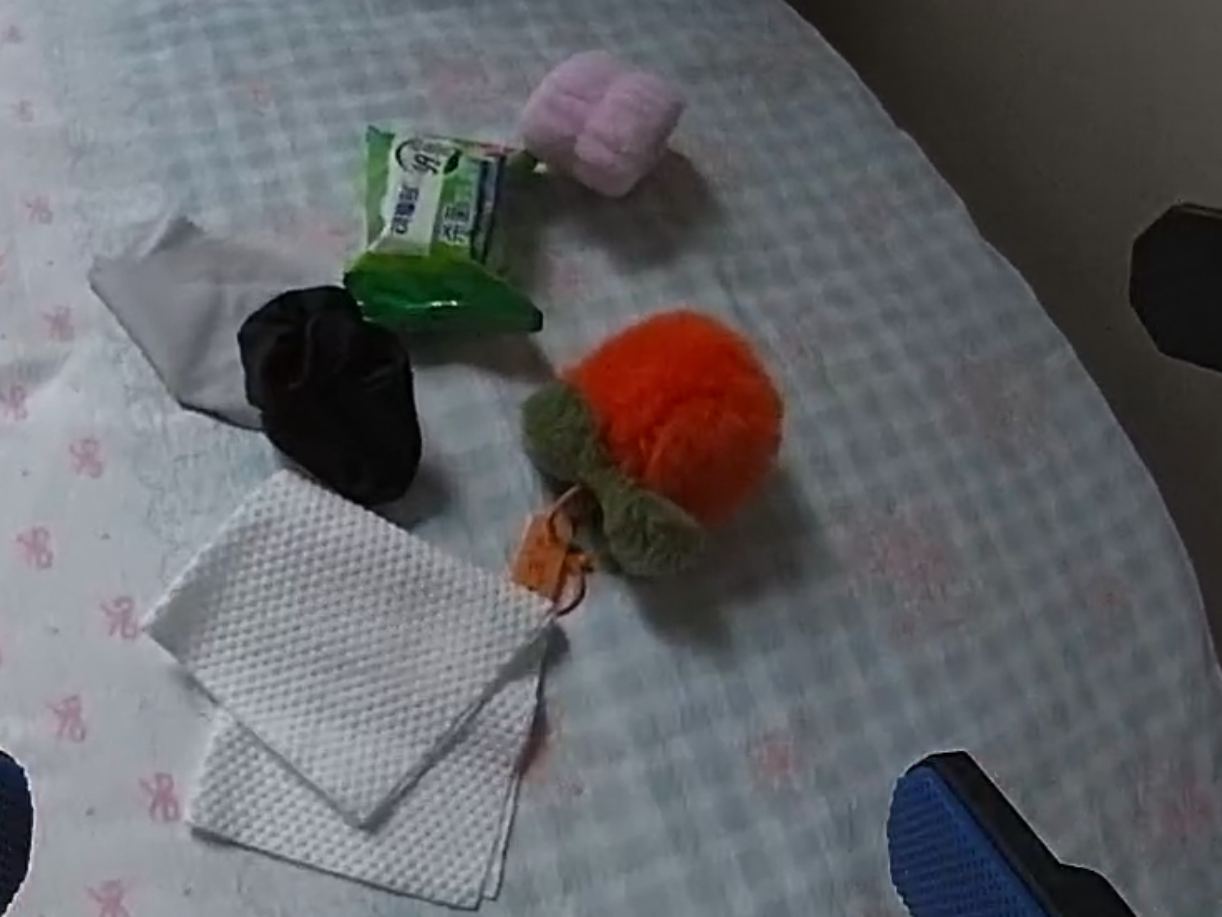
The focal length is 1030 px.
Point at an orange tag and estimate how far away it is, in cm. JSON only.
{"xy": [550, 562], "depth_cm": 34.3}
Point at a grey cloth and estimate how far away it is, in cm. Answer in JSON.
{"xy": [181, 291], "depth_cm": 37.6}
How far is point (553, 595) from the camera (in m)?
0.339
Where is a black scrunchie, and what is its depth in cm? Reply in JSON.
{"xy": [329, 381], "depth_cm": 32.3}
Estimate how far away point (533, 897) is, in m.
0.293
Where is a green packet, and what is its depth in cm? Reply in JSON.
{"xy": [422, 269], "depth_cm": 35.6}
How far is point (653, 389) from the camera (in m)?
0.312
